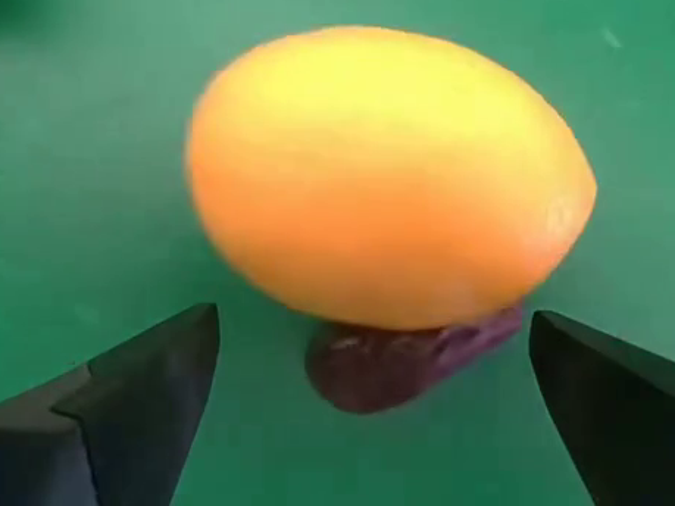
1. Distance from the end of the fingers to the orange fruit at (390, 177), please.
44 mm
